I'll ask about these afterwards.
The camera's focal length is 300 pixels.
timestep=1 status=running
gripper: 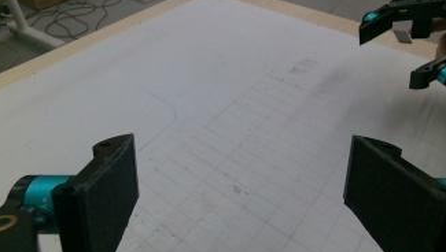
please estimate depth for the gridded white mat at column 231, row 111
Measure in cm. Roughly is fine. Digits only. 37
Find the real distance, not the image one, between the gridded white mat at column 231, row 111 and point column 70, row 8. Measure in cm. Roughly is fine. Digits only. 218
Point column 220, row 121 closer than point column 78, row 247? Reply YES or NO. NO.
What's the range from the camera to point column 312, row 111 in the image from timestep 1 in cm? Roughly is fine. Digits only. 37
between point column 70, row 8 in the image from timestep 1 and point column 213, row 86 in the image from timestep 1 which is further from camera point column 70, row 8 in the image from timestep 1
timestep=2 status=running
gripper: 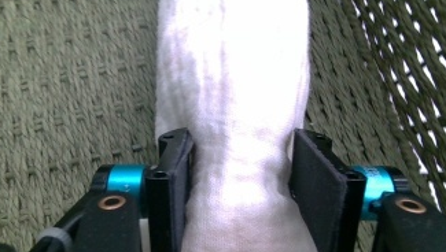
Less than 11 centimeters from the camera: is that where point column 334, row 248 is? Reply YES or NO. YES.
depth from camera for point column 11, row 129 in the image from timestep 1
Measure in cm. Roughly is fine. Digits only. 33
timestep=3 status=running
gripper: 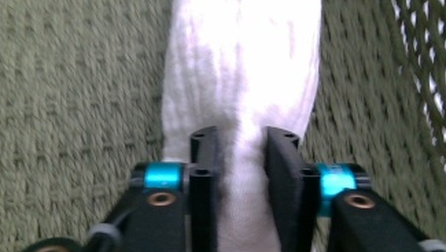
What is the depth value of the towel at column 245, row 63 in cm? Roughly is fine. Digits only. 12
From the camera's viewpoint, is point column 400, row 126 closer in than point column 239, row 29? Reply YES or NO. NO.
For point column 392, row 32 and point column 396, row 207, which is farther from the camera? point column 392, row 32
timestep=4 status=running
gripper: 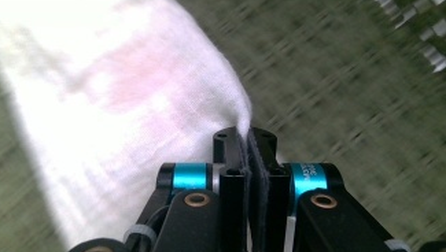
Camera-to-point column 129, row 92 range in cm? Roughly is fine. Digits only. 13
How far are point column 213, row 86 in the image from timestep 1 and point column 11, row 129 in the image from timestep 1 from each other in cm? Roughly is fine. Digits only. 25
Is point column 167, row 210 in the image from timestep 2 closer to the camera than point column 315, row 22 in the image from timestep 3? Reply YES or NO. YES.
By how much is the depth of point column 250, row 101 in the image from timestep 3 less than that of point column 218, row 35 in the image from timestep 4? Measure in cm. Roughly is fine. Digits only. 2
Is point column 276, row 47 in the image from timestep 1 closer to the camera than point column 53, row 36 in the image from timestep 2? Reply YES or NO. NO.
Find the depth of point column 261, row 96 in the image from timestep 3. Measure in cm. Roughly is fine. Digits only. 12
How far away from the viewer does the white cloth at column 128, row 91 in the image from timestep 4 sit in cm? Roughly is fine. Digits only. 13
